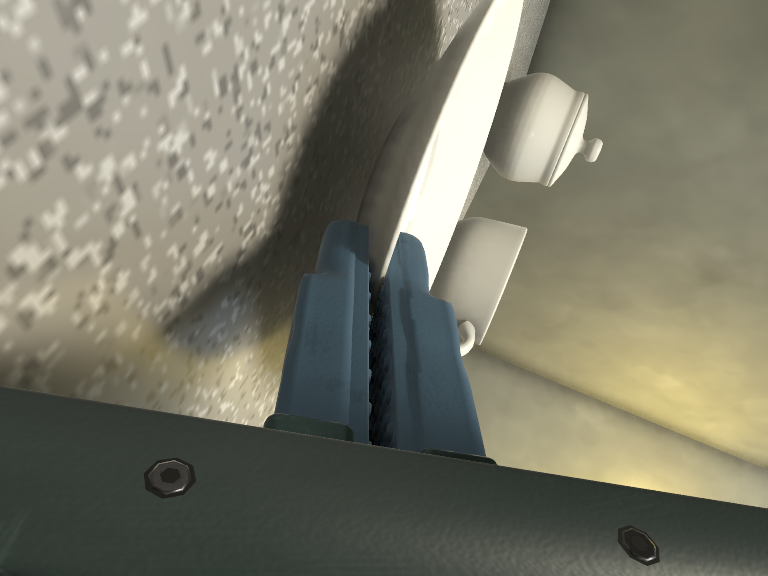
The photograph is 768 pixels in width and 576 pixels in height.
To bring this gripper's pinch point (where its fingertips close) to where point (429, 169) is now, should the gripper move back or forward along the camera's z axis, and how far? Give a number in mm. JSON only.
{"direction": "forward", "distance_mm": 71}

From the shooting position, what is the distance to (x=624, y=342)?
0.939m

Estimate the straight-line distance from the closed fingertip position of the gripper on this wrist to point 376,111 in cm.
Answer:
6.3

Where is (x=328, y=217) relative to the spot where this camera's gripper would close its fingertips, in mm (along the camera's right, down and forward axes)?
(-14, -15, 33)

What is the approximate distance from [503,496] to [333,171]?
12.6 centimetres

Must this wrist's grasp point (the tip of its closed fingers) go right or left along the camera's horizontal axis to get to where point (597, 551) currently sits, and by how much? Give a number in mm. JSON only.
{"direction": "right", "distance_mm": 27}

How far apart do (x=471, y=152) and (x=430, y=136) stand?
5.19 inches

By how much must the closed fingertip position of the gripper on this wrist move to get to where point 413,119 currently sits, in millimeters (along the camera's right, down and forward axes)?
(11, -32, -16)

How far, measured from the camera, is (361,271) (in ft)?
0.414

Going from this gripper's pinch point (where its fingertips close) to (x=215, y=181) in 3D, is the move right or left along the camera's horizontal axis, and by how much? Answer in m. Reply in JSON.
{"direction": "left", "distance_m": 0.028}

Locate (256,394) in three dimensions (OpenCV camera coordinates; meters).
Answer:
(-0.041, 0.034, 0.185)

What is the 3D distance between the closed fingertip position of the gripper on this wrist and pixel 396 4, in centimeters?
7.7

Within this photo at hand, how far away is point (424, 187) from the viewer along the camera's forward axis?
0.227m

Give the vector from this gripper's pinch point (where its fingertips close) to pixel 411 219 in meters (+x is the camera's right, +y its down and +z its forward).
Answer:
(0.015, -0.020, 0.076)

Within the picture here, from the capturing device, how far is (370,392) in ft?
0.377

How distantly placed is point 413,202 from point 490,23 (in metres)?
0.069

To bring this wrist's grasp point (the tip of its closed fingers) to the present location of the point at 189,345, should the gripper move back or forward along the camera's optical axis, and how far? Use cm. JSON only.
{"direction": "back", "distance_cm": 2.4}

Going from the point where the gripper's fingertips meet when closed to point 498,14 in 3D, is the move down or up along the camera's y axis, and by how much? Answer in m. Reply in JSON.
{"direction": "up", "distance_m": 0.075}

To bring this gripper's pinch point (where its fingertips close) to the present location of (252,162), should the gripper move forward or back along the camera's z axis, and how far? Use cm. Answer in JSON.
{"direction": "back", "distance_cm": 2.9}

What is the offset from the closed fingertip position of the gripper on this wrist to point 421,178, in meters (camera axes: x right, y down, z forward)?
(0.018, -0.034, 0.066)
